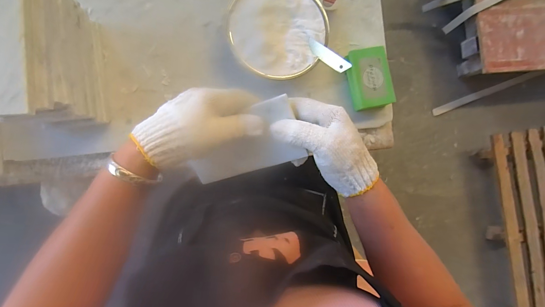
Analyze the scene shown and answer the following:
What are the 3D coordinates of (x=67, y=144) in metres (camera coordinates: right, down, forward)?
(-0.309, -0.013, 0.383)

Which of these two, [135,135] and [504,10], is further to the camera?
[504,10]

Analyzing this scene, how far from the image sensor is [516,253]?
1.378 metres

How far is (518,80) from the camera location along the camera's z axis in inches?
48.58

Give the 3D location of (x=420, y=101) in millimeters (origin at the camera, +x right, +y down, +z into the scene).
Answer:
(771, -268, 1321)

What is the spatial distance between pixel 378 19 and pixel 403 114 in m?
1.064

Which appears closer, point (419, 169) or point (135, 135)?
point (135, 135)

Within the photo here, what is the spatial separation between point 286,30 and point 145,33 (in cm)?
22.0

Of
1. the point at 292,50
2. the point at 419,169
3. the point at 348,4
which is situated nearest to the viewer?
the point at 292,50

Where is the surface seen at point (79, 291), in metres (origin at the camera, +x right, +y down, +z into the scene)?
(-0.178, 0.127, 0.235)

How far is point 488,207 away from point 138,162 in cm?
177.2

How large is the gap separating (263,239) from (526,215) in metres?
1.827

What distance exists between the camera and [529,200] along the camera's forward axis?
4.578 feet

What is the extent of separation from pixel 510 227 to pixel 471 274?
35.4 centimetres

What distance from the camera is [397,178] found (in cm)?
146.8

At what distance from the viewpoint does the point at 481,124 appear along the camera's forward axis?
132.1cm

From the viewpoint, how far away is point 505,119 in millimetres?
1319

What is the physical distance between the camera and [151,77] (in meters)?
0.396

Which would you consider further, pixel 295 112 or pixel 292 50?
pixel 292 50

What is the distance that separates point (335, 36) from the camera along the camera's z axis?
1.386 ft

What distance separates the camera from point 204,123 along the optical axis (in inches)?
9.99

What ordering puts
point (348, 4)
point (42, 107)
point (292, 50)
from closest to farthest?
point (42, 107) < point (292, 50) < point (348, 4)

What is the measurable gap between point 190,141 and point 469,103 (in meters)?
1.548
